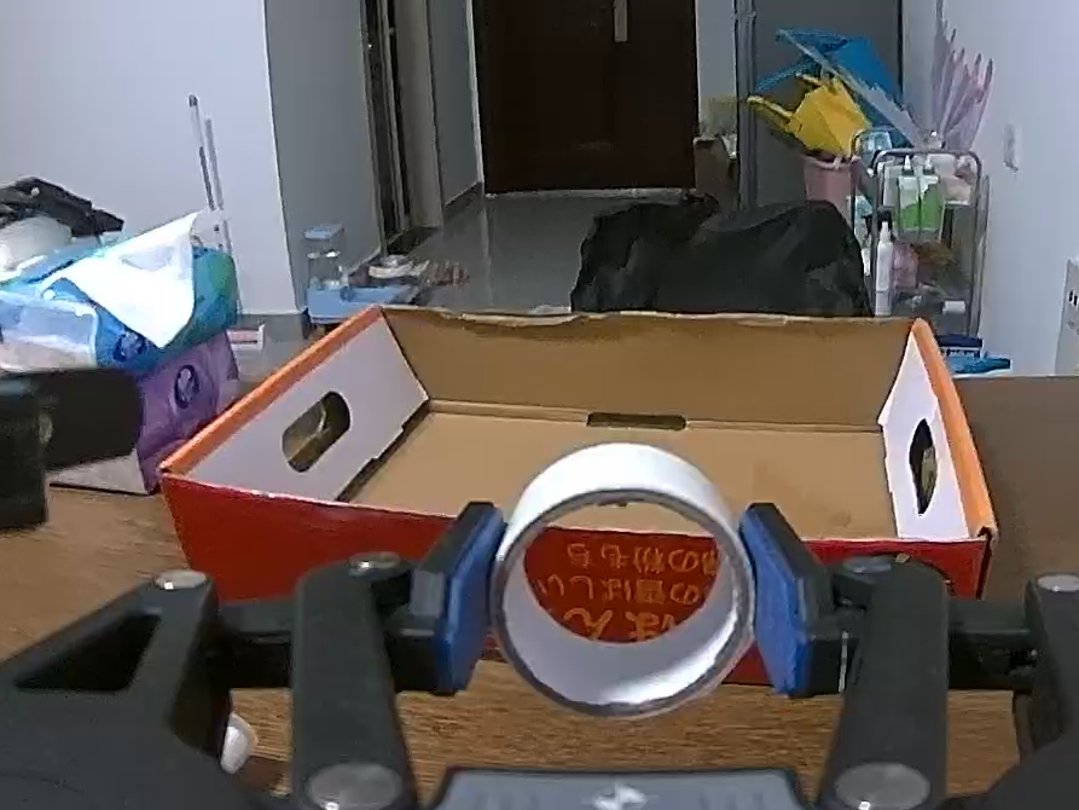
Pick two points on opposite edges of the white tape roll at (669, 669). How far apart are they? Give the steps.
Real size ≈ 4.3 cm
Opposite edges: (622, 444), (622, 715)
Apparent size = 715 − 444 = 271 px
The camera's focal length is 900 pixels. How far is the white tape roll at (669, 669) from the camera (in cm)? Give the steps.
Distance from the camera = focal length × real size / apparent size = 900 × 4.3 / 271 = 14.3 cm
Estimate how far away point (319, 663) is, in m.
0.074
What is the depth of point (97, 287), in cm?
44.9
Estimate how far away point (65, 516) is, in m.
0.435
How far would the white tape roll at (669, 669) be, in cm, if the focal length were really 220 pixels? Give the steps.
Distance from the camera = focal length × real size / apparent size = 220 × 4.3 / 271 = 3.5 cm
